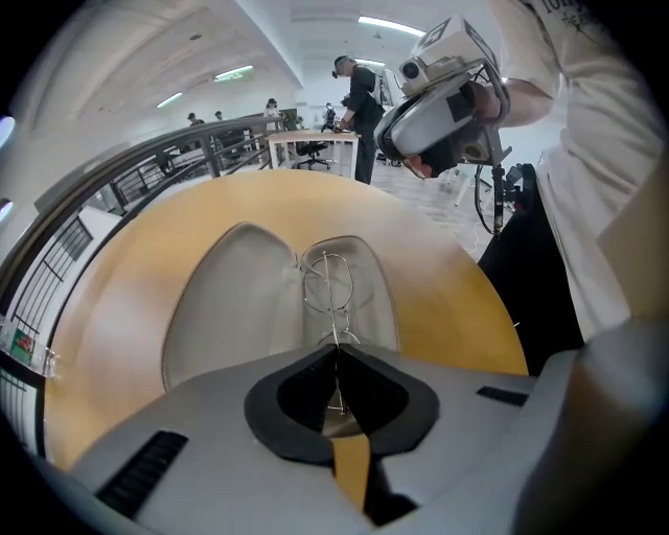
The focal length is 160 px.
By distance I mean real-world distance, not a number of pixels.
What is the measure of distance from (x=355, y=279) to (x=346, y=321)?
0.154 ft

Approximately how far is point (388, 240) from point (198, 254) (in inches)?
11.04

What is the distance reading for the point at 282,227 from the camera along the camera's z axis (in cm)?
23.3

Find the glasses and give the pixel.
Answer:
[332,284]

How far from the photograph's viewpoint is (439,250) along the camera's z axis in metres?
0.218

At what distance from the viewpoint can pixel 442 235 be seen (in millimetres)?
245

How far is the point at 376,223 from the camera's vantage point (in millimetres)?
254

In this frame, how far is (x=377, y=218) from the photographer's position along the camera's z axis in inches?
10.37

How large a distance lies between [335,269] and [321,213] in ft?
0.417

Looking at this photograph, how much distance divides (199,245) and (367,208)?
0.296 m

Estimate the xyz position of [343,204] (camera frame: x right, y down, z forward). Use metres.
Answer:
(0.017, -0.119, 0.290)

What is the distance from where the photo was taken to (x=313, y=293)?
0.164 metres

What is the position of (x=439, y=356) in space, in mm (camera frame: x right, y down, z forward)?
(97, 84, 119)

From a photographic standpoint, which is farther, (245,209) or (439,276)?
(245,209)

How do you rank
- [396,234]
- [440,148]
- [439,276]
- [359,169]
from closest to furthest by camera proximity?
[440,148] → [439,276] → [396,234] → [359,169]

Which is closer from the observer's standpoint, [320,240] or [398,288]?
[398,288]

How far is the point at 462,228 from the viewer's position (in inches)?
62.20

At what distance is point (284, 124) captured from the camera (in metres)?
2.241
